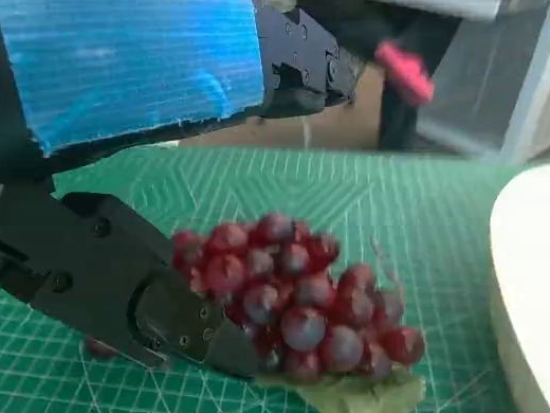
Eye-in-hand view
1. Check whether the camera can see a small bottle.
No
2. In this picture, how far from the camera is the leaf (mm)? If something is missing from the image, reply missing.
Somewhere near 174 mm.
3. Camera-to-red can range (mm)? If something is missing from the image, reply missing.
missing
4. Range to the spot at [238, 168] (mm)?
The spot at [238, 168] sits about 370 mm away.
